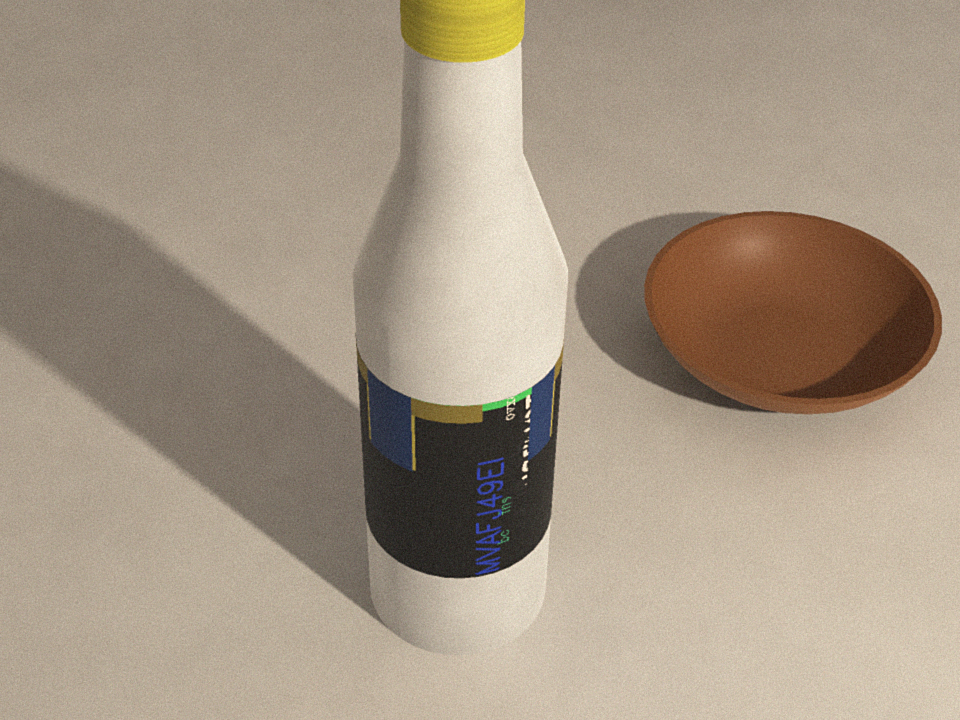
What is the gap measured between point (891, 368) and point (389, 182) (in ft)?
0.860

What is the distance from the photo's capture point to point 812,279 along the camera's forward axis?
61.2 centimetres

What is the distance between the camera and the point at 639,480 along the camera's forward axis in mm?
541

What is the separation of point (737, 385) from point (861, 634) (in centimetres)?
10.0

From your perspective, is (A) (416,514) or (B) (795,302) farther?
(B) (795,302)

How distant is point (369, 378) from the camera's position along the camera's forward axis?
41.6 cm

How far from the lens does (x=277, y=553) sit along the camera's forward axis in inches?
20.20

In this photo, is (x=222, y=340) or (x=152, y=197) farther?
(x=152, y=197)

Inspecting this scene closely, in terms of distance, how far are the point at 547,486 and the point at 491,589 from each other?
0.038 metres

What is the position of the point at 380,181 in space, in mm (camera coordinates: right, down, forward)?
(-45, -81, 673)

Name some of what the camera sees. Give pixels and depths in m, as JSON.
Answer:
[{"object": "bowl", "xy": [792, 311], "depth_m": 0.605}]

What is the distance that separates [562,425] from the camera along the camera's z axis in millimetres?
561

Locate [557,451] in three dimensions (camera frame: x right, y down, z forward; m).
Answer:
(0.029, 0.034, 0.551)

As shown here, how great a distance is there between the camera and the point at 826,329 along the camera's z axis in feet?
1.959

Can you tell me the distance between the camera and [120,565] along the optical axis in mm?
508

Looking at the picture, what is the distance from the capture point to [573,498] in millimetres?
534

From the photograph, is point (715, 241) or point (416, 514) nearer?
point (416, 514)

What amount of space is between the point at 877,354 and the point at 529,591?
192 mm
